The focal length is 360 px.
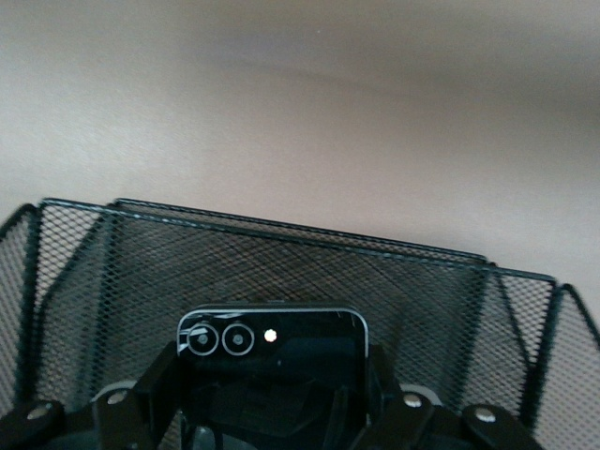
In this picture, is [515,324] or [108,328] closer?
[515,324]

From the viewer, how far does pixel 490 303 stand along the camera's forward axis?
232 millimetres

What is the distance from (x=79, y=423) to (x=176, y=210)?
0.135 meters

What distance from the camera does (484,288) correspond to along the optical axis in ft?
0.781

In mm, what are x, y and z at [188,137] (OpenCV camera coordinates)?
(-70, -55, 222)

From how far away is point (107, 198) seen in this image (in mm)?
221

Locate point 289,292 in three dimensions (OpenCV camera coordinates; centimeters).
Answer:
(-0.8, 4.2, 23.1)

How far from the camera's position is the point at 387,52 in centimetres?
22.8

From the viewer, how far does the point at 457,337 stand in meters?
0.242

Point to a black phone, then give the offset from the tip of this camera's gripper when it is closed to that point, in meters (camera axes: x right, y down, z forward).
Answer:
(272,352), offset (0.000, -0.013, -0.028)

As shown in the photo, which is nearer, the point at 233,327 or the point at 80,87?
the point at 233,327

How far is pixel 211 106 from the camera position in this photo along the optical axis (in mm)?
222

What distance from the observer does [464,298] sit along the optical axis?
240 millimetres

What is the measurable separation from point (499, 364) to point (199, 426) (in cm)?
17.4

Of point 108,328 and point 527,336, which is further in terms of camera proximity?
point 108,328

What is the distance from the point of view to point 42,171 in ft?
0.713

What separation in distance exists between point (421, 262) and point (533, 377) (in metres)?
0.086

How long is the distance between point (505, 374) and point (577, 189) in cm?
13.6
